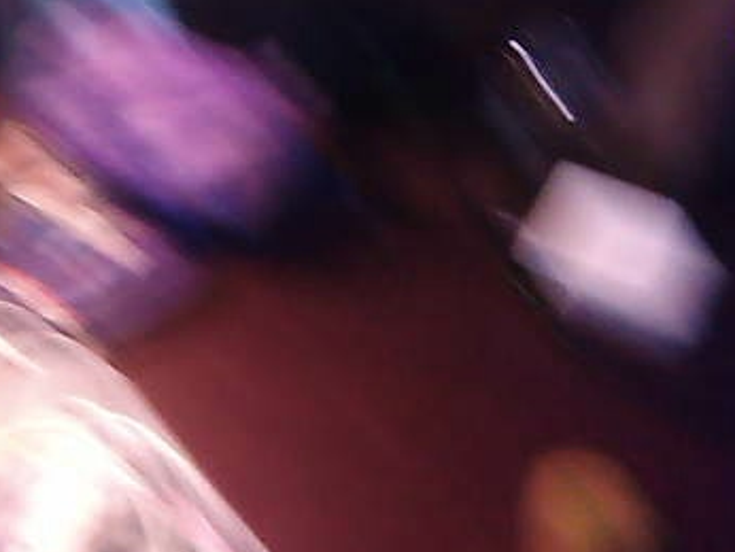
[request] If you stretched a string from point 54,96 straight to point 391,550, how long would it be? Roughly is fine. Reply in plain English.
[reply] ~318 millimeters
[request] camera to point 120,64 longer than camera to point 391,550?
[reply] Yes
[request] Which one is farther, camera-wise: point 64,438 or point 54,96? Reply in plain English.
[reply] Point 54,96 is further away.
[request] Tell me the distance from the camera to point 483,196. Roughly is fine. Reply in plain English.
[reply] 641 millimeters.
[request] Straight-line distance, point 483,196 to point 120,64? Roughly is fine. Reply in plain English.
[reply] It comes to 248 millimeters.
[request] What is the distance between the camera and point 678,455? Roughly is fine. Reply in plain English.
[reply] Estimated at 525 millimeters.
[request] distance from camera to point 364,491? Roughly is fine. Reply in plain English.
[reply] Looks like 484 millimeters.
